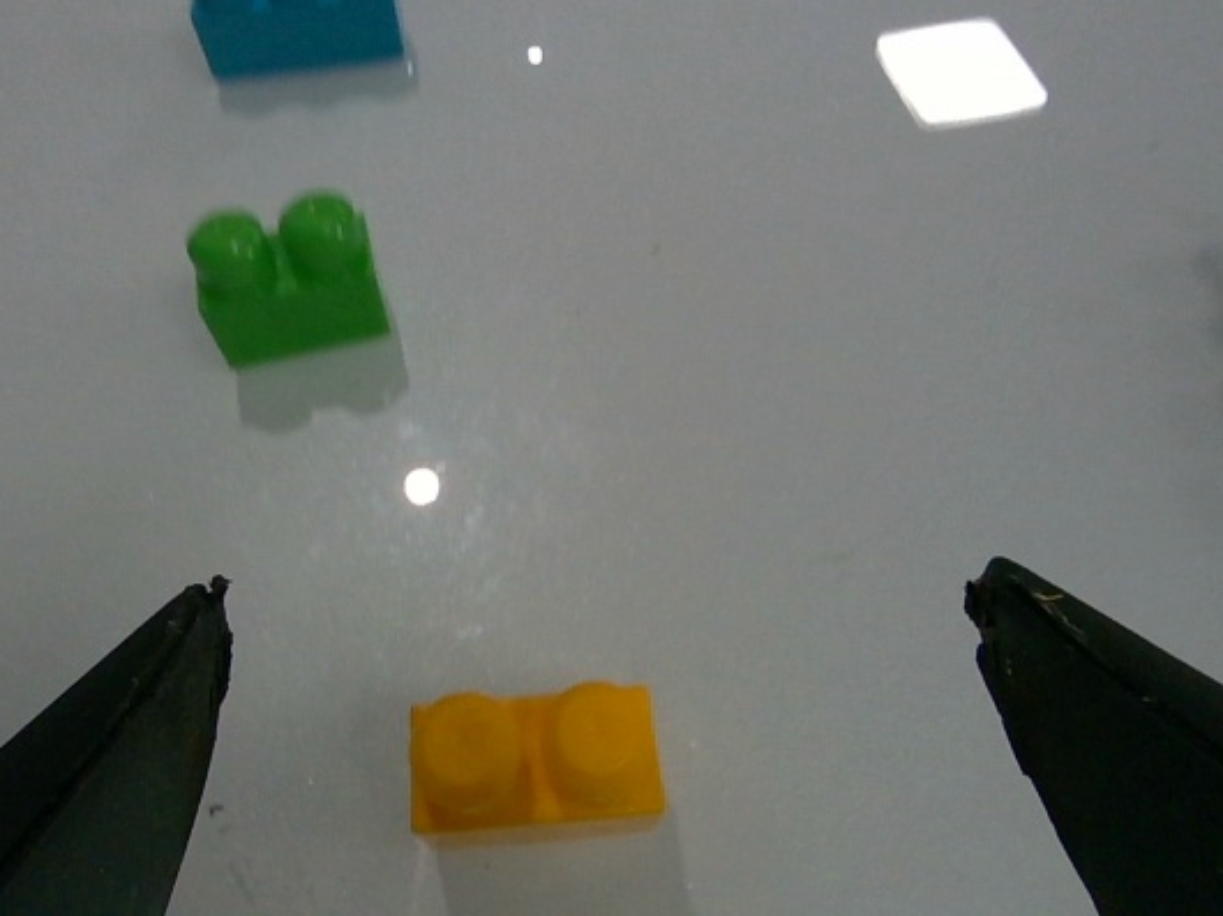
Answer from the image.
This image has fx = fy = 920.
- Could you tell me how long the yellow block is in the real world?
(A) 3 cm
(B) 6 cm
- B
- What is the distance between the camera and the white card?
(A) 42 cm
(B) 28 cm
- A
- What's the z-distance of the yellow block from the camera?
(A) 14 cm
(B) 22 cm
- B
